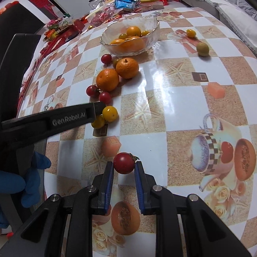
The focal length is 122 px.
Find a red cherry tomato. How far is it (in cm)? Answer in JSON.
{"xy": [124, 162], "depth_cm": 11.0}
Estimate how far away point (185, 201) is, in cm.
6.3
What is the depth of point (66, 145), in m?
0.203
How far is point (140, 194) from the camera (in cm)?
7.4
